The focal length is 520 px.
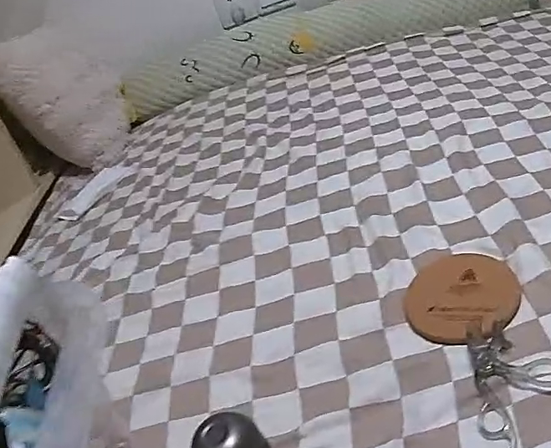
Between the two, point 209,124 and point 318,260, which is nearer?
point 318,260

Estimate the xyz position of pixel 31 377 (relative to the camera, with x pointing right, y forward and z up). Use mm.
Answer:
(-114, 208, -59)

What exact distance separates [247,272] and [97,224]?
0.329 meters

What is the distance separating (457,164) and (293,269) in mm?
219

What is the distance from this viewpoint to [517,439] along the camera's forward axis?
27.5 centimetres

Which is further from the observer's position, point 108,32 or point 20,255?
point 108,32

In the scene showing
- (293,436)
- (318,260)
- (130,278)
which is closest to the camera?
(293,436)

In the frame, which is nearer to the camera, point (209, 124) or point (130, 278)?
point (130, 278)

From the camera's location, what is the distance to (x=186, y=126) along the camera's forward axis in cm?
95.3

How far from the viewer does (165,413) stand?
1.369ft

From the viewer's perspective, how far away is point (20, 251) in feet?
2.672

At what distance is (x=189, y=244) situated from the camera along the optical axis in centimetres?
61.2

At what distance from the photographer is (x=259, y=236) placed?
22.64 inches

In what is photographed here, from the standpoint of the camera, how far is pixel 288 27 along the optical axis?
103.9cm

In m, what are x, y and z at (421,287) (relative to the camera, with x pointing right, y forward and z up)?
(0.122, 0.418, -0.052)

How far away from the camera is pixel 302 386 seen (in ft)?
1.277

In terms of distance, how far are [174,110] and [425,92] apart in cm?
52.5

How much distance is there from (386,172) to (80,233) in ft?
1.492

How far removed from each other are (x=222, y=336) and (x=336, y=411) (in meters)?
0.150

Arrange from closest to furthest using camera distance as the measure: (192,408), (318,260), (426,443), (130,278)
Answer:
(426,443)
(192,408)
(318,260)
(130,278)

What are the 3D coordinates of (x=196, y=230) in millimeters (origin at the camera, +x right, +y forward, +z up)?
(-96, 631, -5)

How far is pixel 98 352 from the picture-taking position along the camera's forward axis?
217 millimetres

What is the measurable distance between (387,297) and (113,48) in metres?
0.989
